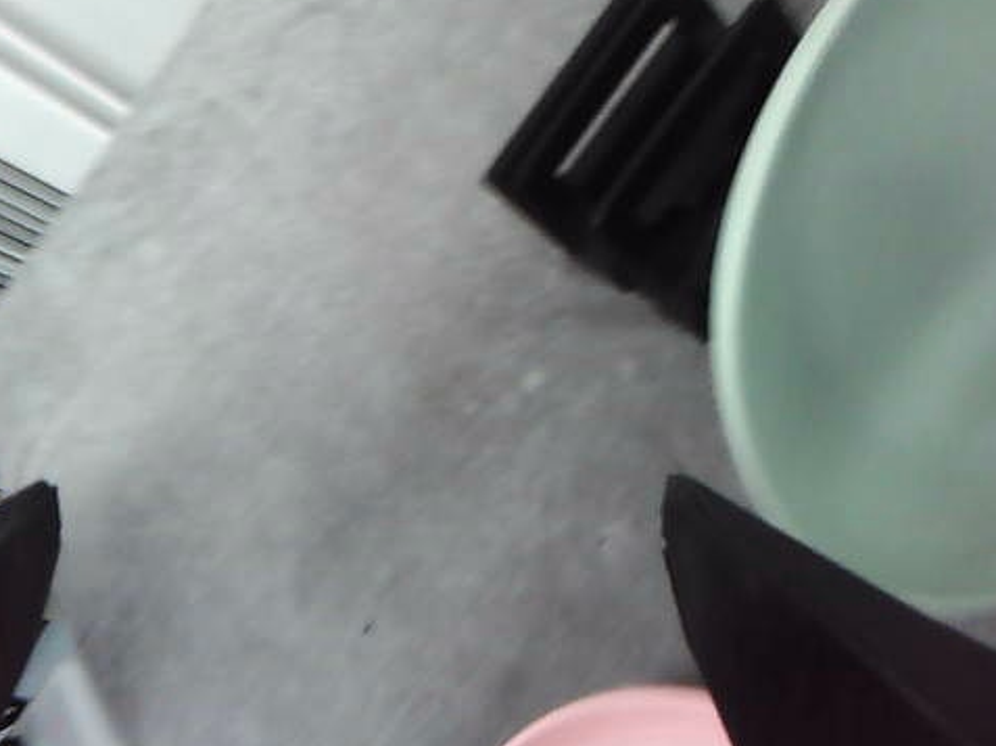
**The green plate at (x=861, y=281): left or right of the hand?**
right

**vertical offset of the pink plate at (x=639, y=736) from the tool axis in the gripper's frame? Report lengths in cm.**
down 19.0 cm

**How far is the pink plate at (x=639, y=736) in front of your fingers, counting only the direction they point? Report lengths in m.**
0.142 m

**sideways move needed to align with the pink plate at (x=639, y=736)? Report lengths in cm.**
right 9.5 cm

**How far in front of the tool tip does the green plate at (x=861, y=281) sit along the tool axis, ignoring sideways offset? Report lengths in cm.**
11.7 cm

